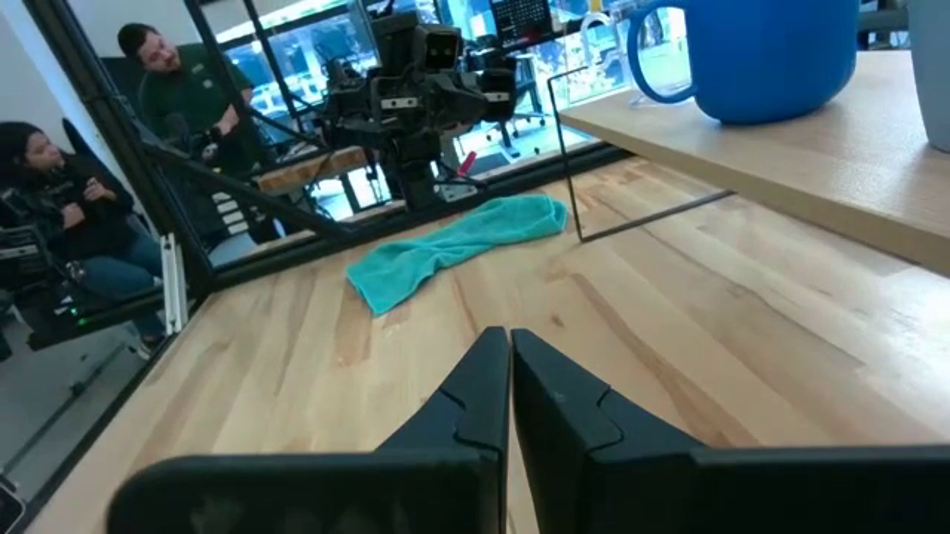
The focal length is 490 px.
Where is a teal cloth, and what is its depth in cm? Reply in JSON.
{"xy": [526, 217], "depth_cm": 60.1}
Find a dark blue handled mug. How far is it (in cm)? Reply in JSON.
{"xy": [774, 46], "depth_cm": 24.8}
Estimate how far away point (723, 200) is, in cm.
53.8
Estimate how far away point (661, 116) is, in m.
0.35
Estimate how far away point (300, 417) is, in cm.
40.1
